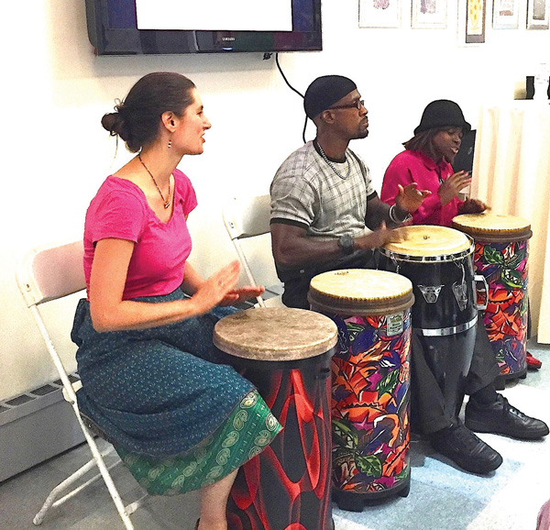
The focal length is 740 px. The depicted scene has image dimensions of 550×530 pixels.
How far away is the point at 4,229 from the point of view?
2.42m

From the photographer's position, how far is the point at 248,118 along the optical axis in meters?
3.18

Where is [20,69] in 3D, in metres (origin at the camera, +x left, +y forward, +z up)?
(0.82, 2.37, 0.63)

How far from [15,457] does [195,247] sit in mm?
1050

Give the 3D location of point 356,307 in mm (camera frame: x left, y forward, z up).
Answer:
(-230, 2092, -121)

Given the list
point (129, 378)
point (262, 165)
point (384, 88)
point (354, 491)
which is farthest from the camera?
point (384, 88)

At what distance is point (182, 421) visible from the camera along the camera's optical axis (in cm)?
181

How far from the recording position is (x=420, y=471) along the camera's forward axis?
249cm

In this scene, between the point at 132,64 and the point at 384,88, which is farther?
the point at 384,88

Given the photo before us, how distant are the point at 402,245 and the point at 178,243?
2.68 ft

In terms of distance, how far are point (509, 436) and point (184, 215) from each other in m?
1.45

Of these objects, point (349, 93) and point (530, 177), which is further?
point (530, 177)

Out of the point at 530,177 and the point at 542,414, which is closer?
the point at 542,414

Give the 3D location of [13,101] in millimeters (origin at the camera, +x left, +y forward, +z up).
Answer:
(841, 2375, 526)

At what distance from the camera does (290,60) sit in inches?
130

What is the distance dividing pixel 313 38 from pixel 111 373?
188 cm

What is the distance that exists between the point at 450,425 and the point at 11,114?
5.89ft

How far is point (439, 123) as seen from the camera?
296 cm

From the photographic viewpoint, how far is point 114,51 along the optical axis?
2.48 m

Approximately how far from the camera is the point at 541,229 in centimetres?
349

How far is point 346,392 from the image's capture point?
2188 mm

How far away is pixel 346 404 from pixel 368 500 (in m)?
0.33

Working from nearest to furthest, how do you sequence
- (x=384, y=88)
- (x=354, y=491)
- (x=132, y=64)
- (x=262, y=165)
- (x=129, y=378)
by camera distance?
(x=129, y=378) < (x=354, y=491) < (x=132, y=64) < (x=262, y=165) < (x=384, y=88)
